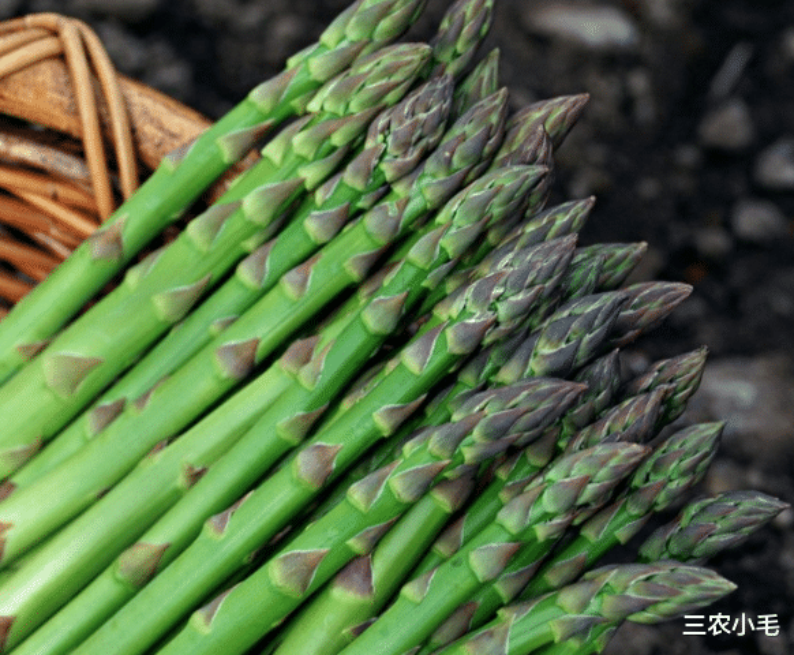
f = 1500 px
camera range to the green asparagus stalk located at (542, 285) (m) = 0.38
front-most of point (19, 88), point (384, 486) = point (384, 486)
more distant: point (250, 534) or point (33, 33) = point (33, 33)
